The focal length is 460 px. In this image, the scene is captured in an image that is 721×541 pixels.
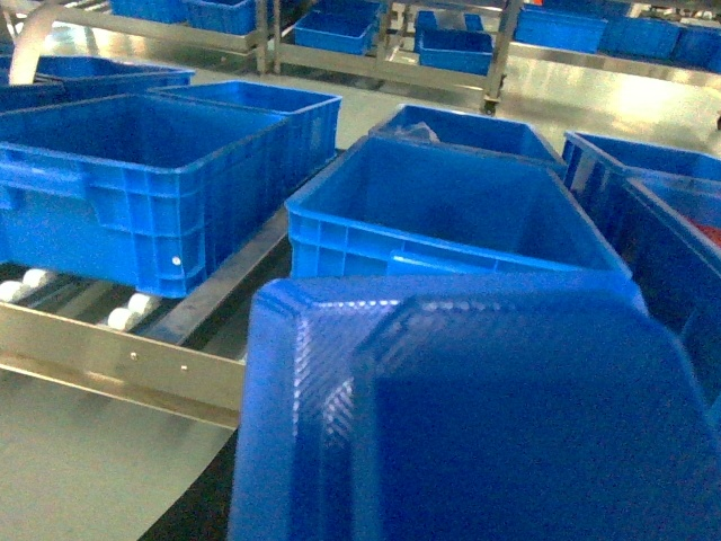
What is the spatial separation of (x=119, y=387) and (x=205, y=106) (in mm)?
547

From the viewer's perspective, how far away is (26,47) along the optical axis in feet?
2.701

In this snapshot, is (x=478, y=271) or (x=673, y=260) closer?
(x=478, y=271)

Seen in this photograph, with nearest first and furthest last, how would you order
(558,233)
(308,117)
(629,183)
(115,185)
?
(115,185) → (558,233) → (629,183) → (308,117)

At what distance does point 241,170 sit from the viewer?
654 mm

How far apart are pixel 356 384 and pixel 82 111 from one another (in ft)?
2.711

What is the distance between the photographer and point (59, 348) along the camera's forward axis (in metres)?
0.513

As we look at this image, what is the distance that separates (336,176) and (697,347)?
443mm

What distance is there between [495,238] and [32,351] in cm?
69.5

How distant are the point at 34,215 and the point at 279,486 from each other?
1.918ft

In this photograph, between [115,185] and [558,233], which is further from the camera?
[558,233]

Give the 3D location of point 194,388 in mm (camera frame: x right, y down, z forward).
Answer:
(-194, 116, 498)

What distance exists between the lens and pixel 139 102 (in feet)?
2.808

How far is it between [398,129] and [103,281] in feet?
2.263

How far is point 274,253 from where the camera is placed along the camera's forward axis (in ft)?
2.238

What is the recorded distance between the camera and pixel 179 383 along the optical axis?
0.499 metres

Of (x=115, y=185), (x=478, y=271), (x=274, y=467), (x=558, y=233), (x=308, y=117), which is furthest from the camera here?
(x=308, y=117)

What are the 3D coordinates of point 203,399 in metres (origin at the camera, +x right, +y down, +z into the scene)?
(-0.186, 0.130, 0.505)

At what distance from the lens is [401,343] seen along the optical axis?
128 millimetres

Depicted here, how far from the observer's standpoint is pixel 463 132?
116.5 centimetres

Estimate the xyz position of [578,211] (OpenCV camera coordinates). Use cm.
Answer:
(25.1, -8.7, 55.0)

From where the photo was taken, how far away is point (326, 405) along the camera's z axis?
12.3 centimetres

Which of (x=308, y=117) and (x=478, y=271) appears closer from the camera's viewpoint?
(x=478, y=271)
